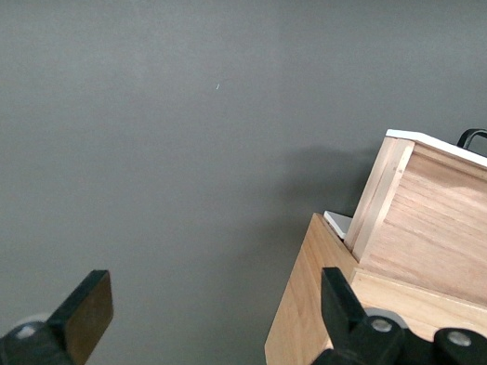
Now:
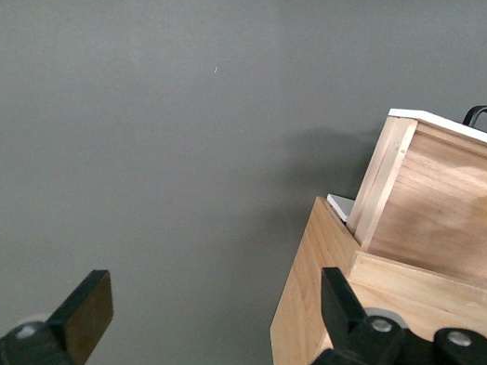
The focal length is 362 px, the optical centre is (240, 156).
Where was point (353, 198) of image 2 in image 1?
[350, 215]
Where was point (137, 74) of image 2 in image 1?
[140, 89]
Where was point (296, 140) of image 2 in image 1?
[294, 157]
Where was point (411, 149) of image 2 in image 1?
[407, 169]
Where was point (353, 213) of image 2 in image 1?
[351, 230]
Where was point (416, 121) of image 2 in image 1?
[413, 142]
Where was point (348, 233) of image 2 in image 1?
[346, 250]
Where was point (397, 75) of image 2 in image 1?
[393, 96]
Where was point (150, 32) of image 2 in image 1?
[154, 48]
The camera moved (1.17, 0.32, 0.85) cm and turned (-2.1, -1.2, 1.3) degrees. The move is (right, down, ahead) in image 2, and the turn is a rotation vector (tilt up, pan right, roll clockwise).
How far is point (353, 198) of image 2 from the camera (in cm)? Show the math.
Same point in image 1: (350, 215)
Lens distortion: small
Corrected for the turn = (350, 215) rotated by (2.1, 1.2, -1.3) degrees = (359, 199)
Parallax in x = 359 - 353 = 6 px, too small to triangulate
Depth ≈ 58.2 cm
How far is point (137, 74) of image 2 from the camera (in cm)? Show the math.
Same point in image 1: (140, 89)
Lens distortion: small
Corrected for the turn = (140, 89) rotated by (2.1, 1.2, -1.3) degrees = (146, 78)
Parallax in x = 146 - 137 = 9 px, too small to triangulate
Depth ≈ 54.7 cm
